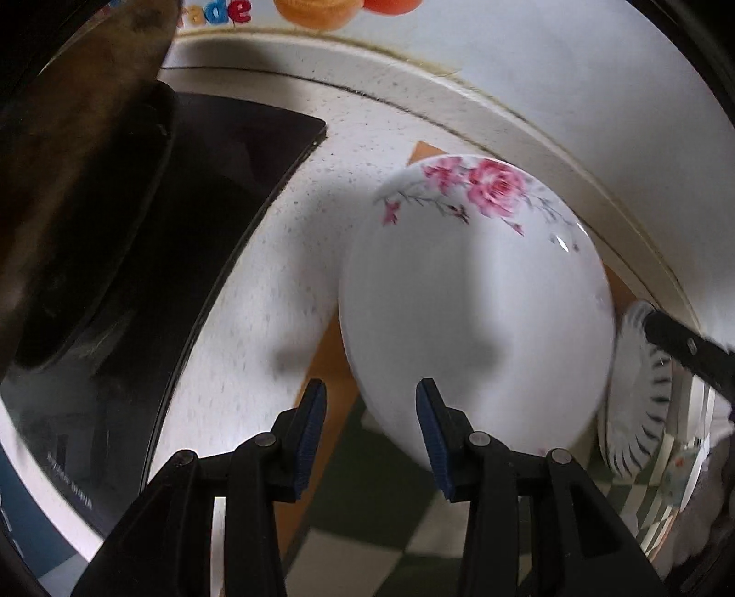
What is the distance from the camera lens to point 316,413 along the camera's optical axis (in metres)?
0.097

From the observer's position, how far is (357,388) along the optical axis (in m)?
0.170

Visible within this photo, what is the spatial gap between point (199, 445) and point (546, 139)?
1.269 feet

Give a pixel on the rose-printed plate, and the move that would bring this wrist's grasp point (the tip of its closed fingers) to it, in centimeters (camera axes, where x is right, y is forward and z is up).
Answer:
[478, 303], offset (7.7, 5.6, 3.9)

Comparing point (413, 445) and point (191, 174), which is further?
point (191, 174)

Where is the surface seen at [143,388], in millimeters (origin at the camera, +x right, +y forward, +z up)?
(-155, 141, -54)

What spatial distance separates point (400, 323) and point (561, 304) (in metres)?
0.140

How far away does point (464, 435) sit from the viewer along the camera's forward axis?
0.246ft

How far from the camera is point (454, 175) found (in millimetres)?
181

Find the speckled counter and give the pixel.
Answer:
(276, 257)

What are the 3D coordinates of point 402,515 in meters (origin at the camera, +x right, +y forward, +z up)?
(0.023, 0.157, -0.143)

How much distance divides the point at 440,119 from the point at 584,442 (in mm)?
347

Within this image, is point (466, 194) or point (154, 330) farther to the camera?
point (466, 194)

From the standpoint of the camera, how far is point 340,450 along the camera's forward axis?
0.523 ft

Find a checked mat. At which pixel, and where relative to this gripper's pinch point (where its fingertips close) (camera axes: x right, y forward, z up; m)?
(368, 519), offset (0.000, 0.022, -0.108)

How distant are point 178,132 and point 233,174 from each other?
93 mm

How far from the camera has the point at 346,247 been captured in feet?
0.612

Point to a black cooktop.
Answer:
(152,285)

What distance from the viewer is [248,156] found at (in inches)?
7.31

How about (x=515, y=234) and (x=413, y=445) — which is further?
(x=515, y=234)

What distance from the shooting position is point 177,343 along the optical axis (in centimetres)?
15.3
